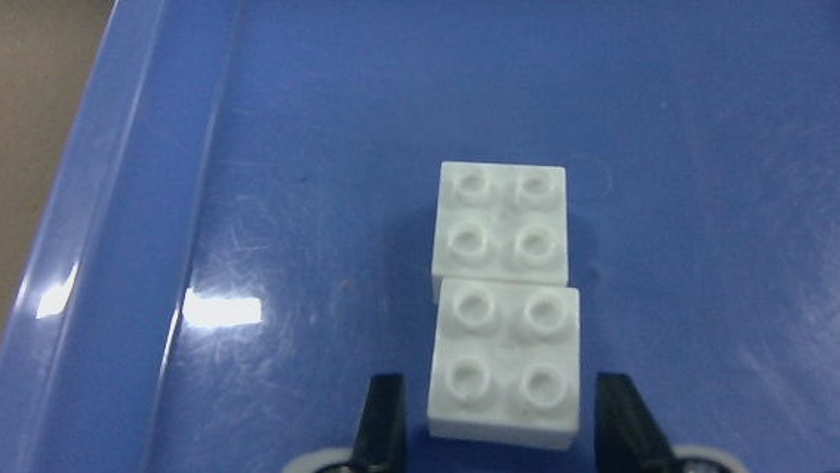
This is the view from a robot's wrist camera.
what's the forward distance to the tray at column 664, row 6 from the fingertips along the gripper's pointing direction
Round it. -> 8 centimeters
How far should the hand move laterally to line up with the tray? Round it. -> 6 centimeters right
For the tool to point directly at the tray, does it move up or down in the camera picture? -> up
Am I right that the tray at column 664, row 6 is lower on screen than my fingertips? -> no
